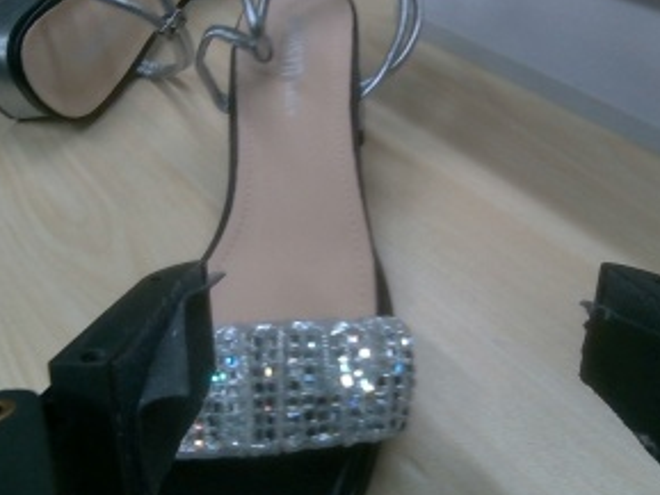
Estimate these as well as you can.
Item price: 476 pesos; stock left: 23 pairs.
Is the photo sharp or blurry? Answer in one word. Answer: Blurry
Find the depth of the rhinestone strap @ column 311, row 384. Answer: ~13.0 centimetres
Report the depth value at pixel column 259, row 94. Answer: ~24.0 centimetres
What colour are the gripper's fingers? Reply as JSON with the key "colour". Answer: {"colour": "black"}
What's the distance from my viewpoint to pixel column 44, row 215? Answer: ~22.8 centimetres
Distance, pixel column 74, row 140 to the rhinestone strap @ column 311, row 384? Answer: ~20.1 centimetres
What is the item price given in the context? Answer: 476 pesos
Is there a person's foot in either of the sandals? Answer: No, both are empty.
